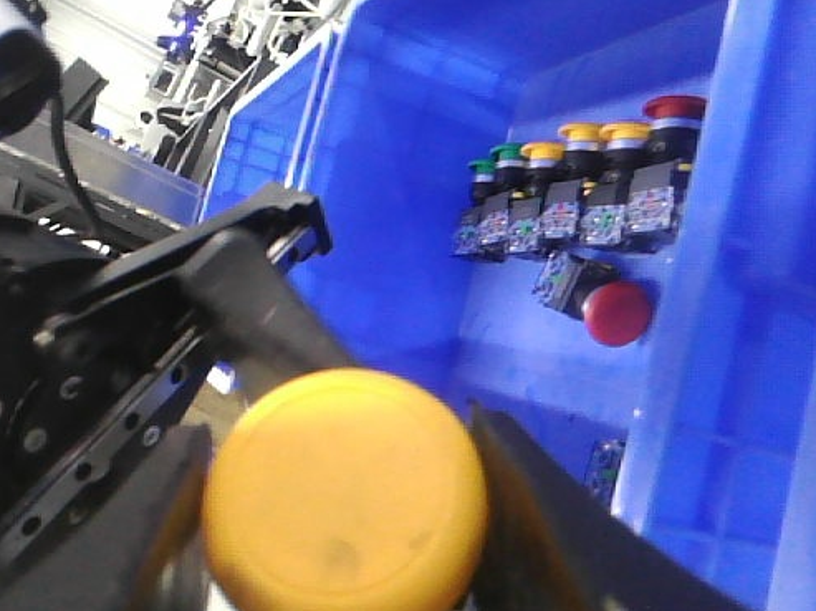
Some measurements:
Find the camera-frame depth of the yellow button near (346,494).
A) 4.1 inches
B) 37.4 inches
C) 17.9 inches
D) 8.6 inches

A

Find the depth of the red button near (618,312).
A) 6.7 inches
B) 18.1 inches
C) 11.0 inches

B

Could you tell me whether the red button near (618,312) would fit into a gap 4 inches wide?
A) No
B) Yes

B

